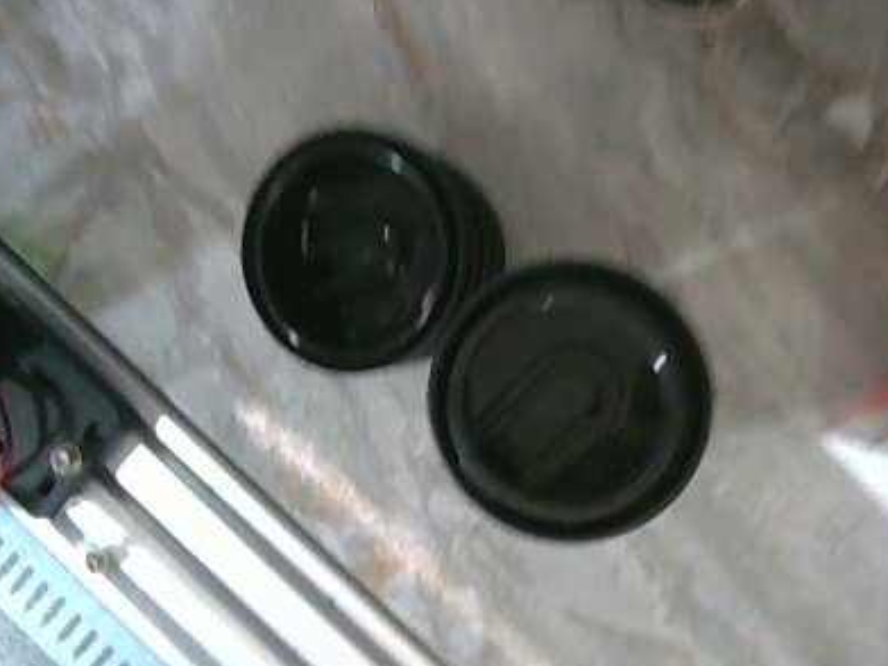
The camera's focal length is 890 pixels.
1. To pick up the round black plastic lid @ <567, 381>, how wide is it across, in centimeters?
8.5 cm
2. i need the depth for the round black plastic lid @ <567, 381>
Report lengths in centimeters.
26.2 cm
